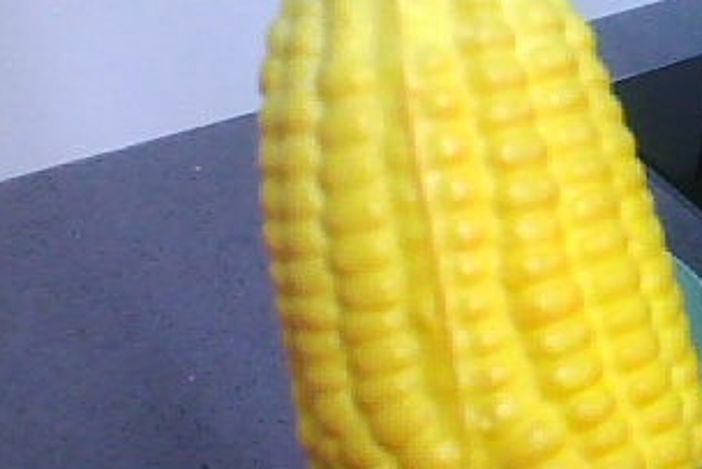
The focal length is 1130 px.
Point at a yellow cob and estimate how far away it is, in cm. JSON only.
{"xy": [493, 359], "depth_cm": 10.7}
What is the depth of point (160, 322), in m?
0.689
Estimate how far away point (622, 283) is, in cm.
11.3
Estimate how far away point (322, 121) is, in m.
0.108
